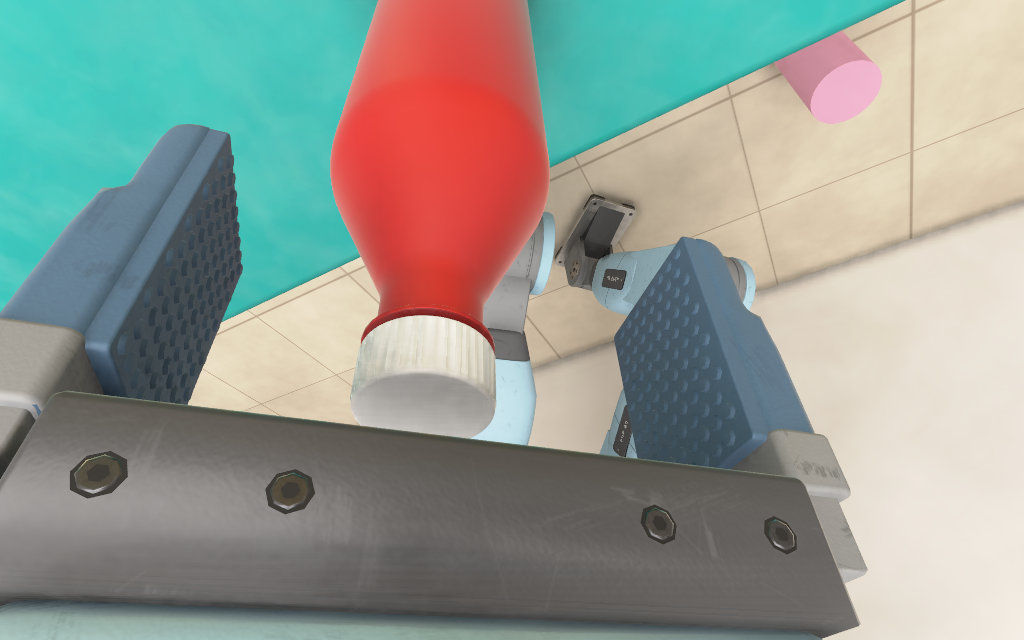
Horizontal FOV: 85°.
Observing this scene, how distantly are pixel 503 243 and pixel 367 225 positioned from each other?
0.126ft

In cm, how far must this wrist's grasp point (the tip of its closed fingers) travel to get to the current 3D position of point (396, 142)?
4.8

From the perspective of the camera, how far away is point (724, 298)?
0.115 meters

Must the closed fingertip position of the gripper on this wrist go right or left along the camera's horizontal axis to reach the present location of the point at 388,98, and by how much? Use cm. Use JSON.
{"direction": "left", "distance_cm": 2.3}

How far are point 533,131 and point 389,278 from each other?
0.223 ft

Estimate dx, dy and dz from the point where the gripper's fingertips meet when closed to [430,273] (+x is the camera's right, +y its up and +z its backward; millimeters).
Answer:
(-8, -4, -12)

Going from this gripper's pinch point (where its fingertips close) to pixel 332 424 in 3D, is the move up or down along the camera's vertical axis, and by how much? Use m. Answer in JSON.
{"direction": "down", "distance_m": 0.028}

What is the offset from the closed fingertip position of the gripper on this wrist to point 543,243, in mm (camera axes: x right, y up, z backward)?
(58, 96, -687)

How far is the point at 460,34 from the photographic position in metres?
0.184

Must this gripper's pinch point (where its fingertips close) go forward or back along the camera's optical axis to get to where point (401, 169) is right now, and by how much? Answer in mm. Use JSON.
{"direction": "forward", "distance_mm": 24}

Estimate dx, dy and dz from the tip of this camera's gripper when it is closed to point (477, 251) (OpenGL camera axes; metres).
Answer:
(0.003, 0.003, -0.022)

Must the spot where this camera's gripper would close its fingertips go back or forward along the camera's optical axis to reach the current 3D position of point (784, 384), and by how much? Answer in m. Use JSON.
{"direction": "back", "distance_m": 0.027}

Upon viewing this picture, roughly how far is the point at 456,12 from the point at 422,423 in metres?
0.145

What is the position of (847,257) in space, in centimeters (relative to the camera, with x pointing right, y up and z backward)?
(91.5, 17.0, -152.9)

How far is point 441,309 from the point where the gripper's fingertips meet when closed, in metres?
0.014

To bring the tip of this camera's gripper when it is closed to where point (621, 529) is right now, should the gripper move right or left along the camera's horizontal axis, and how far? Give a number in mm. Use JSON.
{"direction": "right", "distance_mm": 26}

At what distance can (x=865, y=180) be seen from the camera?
1.339m

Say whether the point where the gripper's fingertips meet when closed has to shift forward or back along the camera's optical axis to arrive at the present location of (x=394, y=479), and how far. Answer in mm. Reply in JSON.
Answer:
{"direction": "back", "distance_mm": 67}

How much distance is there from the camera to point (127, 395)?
0.079m

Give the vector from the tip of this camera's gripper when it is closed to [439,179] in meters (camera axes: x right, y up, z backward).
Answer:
(-0.007, 0.023, -0.022)
